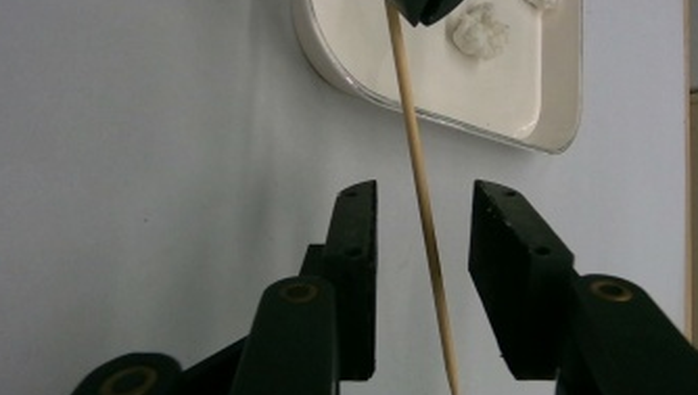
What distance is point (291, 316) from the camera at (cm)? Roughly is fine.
6 cm
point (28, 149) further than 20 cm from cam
No
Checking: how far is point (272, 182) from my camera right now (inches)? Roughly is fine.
5 in
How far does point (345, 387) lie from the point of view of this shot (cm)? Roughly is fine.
14 cm
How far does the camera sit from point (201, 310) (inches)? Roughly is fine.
5 in
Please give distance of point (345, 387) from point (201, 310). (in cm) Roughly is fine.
5 cm
